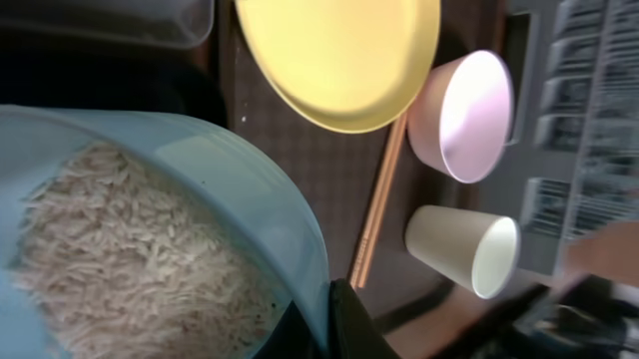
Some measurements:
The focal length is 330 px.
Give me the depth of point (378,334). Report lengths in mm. I'd say 62 millimetres.
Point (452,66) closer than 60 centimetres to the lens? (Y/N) Y.
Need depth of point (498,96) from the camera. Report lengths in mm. That's 322 millimetres.
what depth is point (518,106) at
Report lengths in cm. Close to 37.2 centimetres.
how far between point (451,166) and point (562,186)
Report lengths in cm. Somewhere around 13.2 centimetres.
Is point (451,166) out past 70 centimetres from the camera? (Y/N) N.
